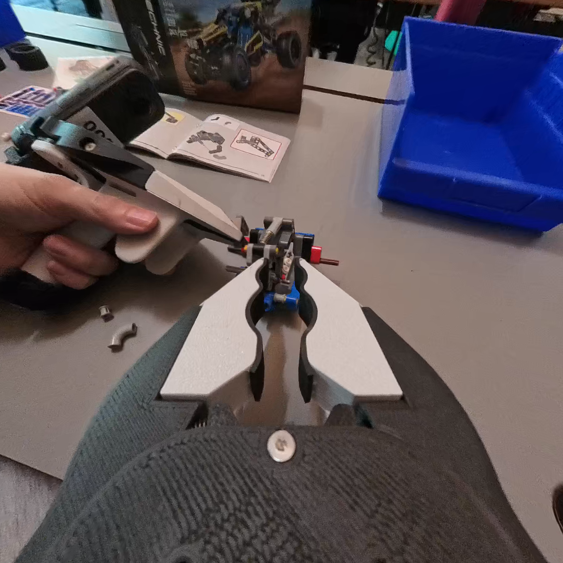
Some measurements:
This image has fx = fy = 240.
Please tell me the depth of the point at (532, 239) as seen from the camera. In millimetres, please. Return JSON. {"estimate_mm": 257}
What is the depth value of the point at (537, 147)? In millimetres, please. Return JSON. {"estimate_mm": 304}
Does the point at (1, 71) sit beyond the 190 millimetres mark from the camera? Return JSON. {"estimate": true}
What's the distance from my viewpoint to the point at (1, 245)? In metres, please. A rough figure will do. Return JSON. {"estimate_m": 0.15}
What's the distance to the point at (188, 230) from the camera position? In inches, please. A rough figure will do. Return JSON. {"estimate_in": 7}
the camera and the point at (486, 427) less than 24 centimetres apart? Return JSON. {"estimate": true}
